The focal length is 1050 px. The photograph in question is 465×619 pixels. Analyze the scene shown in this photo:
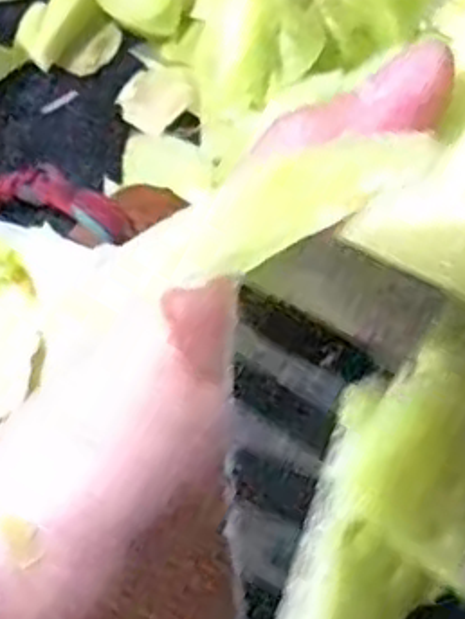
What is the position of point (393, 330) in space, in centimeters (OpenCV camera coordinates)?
(2.1, 0.3, 13.9)

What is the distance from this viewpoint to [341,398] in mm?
133

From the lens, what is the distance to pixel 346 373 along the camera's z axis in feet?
0.44

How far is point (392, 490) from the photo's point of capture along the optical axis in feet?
0.41

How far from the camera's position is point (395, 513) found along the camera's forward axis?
0.12 meters

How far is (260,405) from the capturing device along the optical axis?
0.426 ft

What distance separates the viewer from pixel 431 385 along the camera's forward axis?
5.34 inches

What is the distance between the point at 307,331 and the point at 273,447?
16 millimetres

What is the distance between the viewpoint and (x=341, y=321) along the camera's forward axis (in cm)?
13.7

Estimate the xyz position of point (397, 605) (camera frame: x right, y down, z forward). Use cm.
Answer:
(2.0, 3.5, 12.6)

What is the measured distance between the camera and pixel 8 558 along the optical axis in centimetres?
17.1

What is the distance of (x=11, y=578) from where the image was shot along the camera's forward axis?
0.17 metres

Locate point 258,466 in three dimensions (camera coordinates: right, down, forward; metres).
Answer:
(0.003, 0.019, 0.128)
